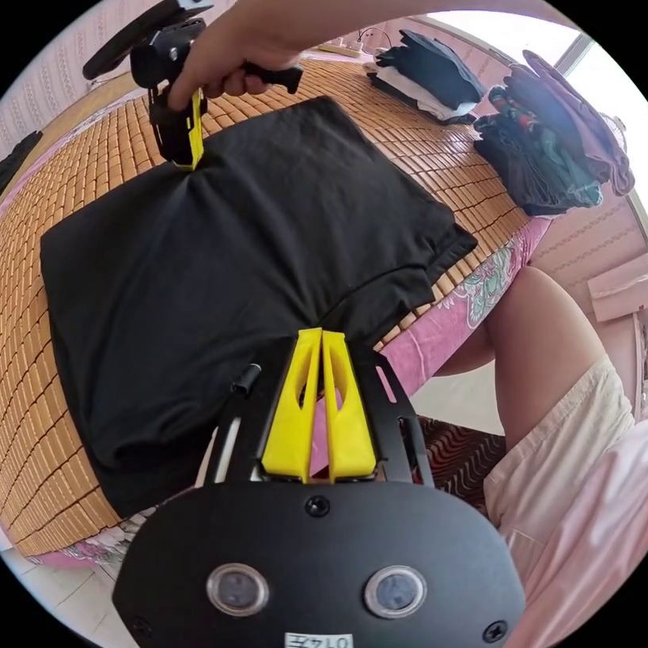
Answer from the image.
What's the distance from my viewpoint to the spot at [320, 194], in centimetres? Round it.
25 cm
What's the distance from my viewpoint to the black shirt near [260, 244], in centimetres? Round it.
22 cm
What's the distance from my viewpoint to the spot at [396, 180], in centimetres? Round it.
28 cm
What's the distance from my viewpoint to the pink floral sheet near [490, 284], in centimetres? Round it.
30 cm
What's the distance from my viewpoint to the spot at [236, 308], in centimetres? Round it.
20 cm
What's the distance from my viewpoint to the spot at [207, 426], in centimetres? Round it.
17 cm
